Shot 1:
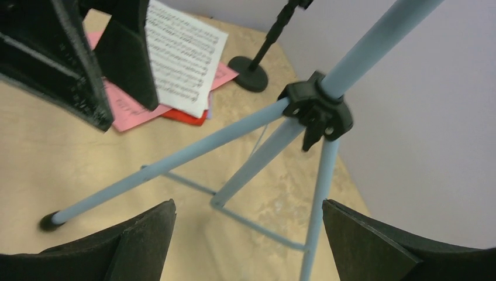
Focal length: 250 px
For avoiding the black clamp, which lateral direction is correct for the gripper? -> left
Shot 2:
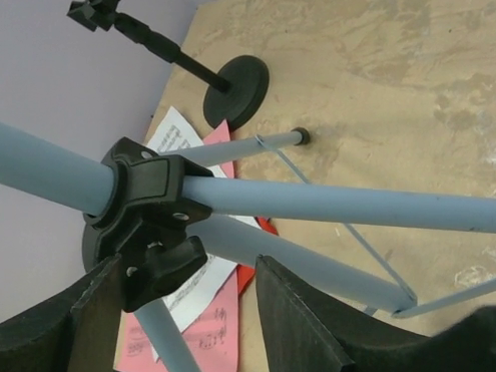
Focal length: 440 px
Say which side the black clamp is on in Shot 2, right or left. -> left
